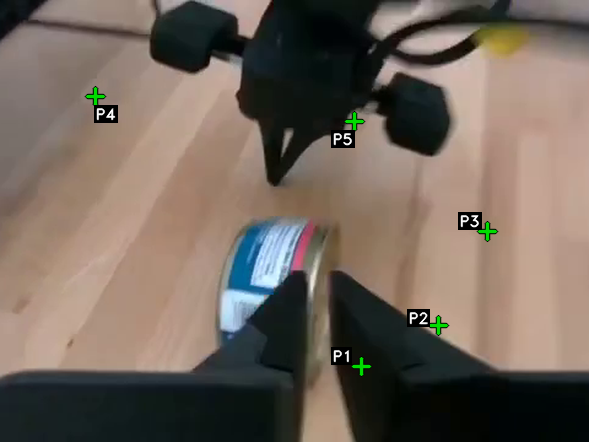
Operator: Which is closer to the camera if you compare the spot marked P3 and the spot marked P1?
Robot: the spot marked P1
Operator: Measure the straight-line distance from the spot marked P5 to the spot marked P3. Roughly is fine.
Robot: 141 mm
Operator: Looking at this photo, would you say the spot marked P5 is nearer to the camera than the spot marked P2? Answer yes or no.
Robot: no
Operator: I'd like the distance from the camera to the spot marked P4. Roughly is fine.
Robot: 384 mm
